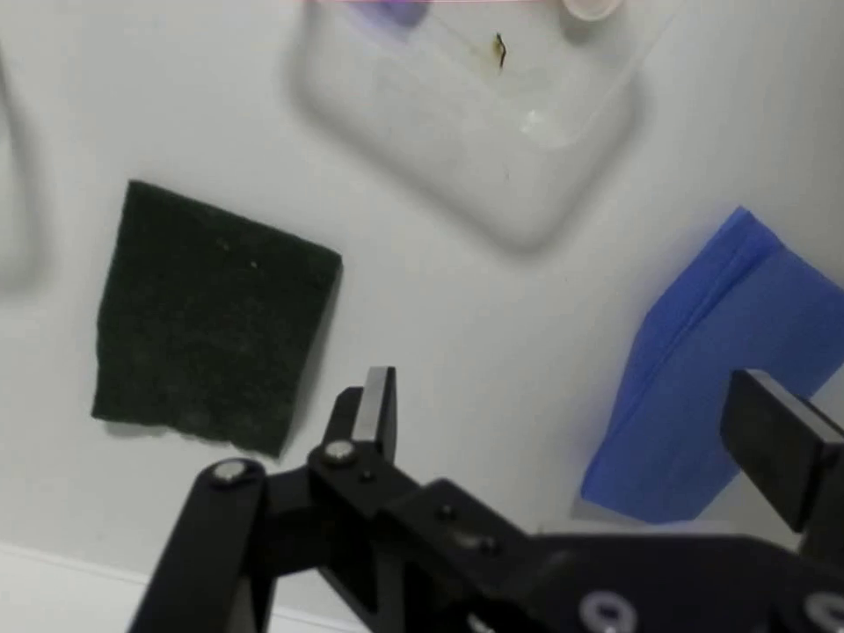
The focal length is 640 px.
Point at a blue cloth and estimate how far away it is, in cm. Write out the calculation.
Pixel: (750, 313)
Endpoints: (602, 504), (809, 265)
Size in pixels = √((809 - 602)² + (504 - 265)²) = 316 px
True size ≈ 18.6 cm
Distance from the camera = focal length × true size / size in pixels = 640 × 18.6 / 316 = 37.7 cm
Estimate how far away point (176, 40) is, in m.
0.317
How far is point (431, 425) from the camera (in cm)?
40.9
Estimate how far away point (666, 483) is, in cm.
40.3
